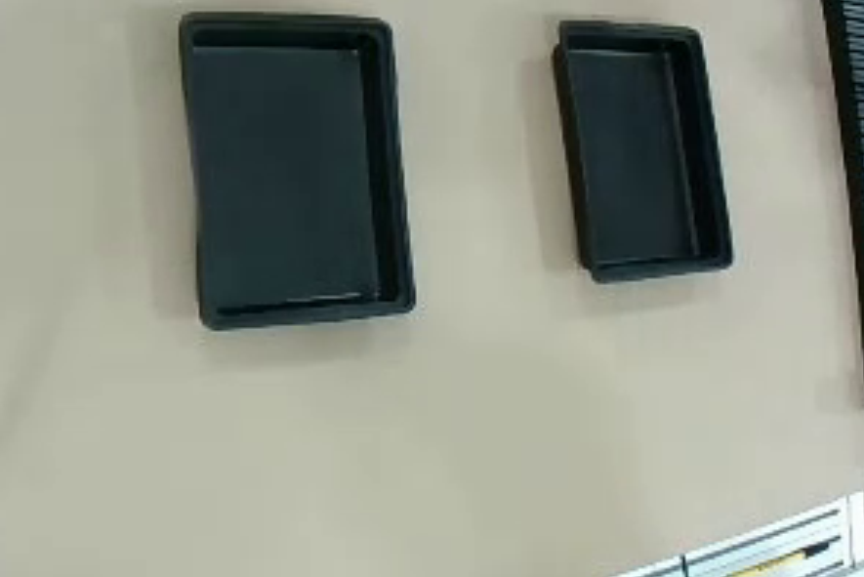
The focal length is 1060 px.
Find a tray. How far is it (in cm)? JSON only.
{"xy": [294, 136], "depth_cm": 65.3}
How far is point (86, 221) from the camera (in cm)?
59.2
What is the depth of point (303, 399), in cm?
65.6
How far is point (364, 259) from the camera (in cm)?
67.6
